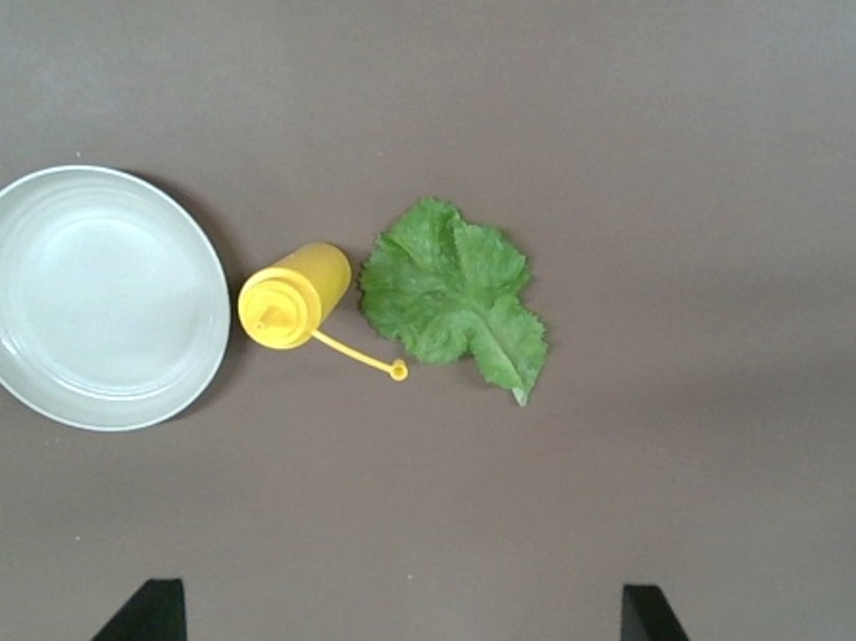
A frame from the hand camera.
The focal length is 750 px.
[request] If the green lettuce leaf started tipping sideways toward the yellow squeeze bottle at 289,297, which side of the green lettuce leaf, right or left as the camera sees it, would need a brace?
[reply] Left
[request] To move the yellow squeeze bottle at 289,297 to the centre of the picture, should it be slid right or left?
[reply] Right
